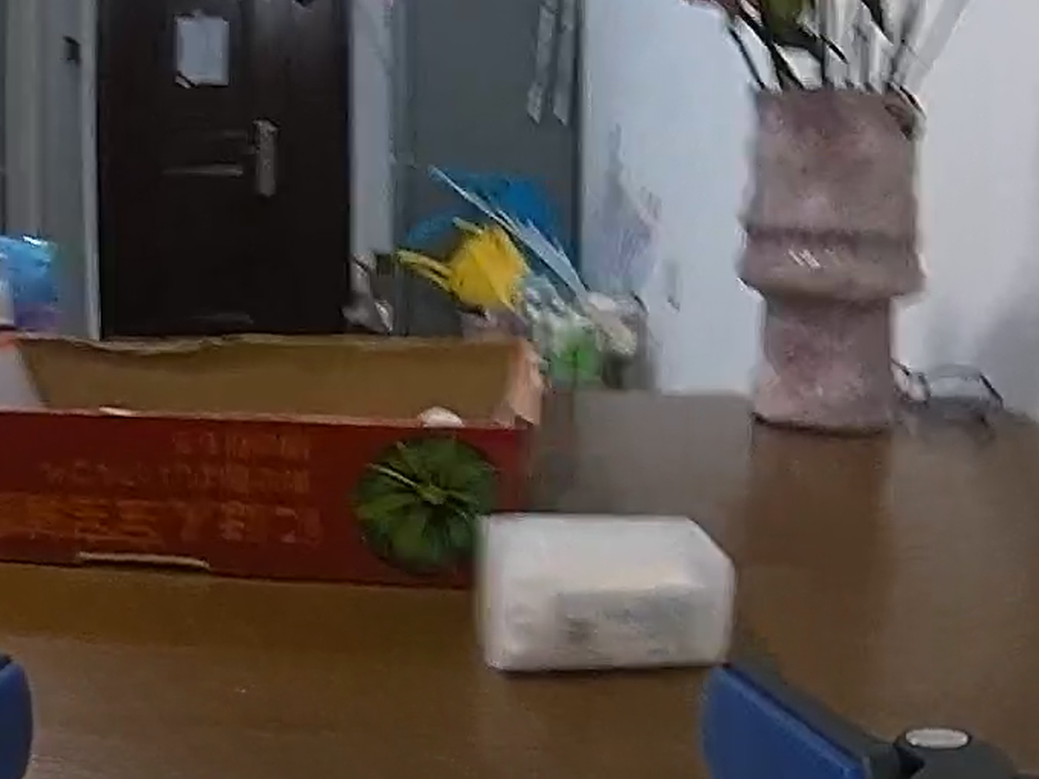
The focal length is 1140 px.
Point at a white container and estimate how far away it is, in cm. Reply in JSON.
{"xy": [576, 593], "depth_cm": 36.6}
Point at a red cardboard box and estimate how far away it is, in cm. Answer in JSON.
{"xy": [254, 455], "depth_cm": 45.3}
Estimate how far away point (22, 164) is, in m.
4.218
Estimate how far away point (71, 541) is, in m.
0.474
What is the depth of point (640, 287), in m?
2.377
